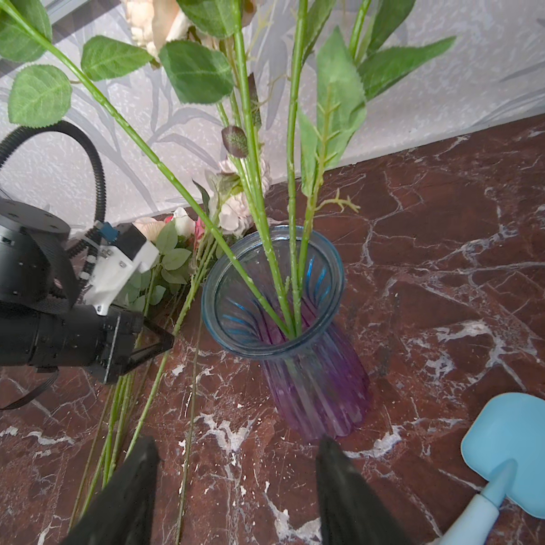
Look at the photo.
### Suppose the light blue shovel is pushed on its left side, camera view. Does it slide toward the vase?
no

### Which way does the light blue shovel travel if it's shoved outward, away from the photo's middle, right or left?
right

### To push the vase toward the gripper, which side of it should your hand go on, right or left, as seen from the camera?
right

